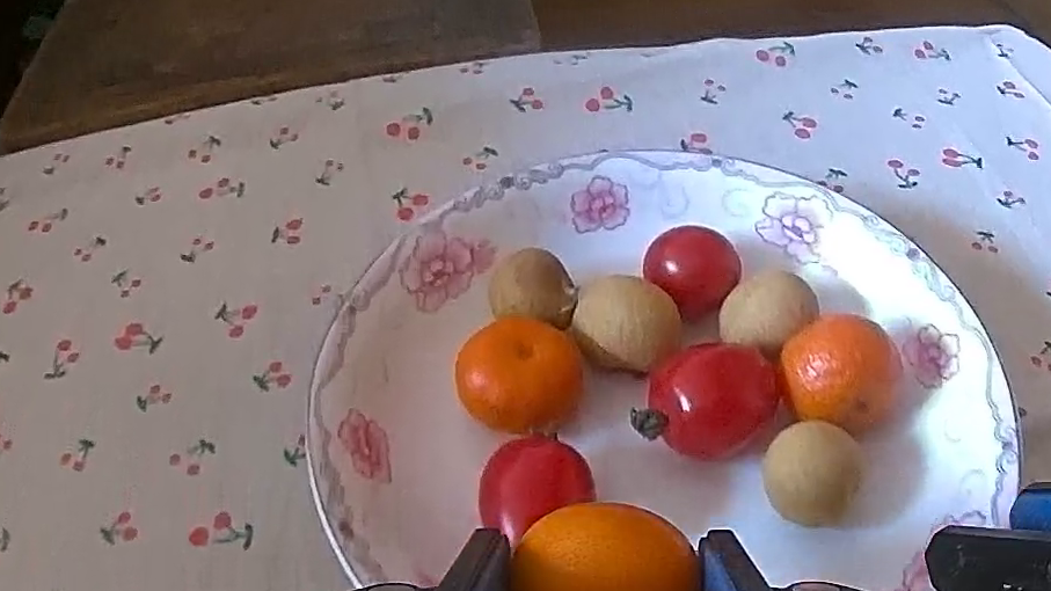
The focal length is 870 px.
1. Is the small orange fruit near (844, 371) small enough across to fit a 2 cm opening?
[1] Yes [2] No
2
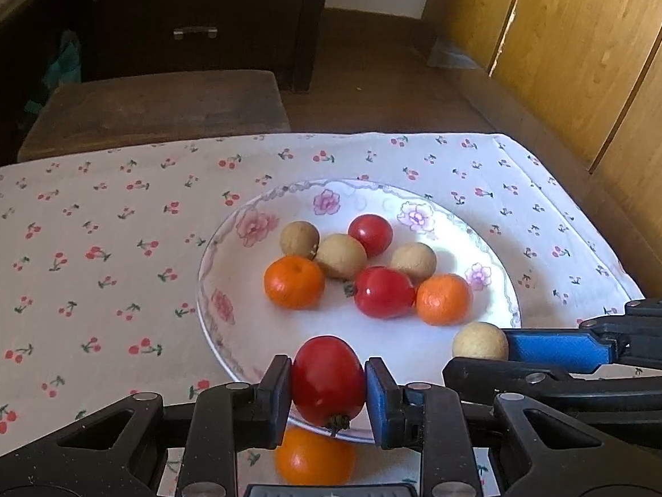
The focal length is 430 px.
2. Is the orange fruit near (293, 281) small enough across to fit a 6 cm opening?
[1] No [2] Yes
2
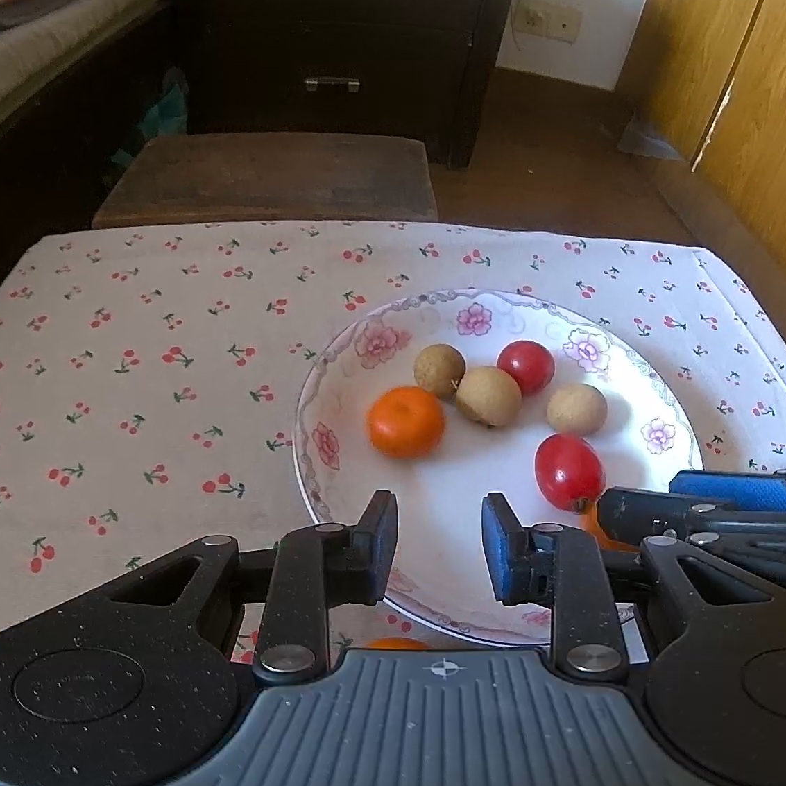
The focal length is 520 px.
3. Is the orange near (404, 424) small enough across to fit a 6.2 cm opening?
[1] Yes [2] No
1
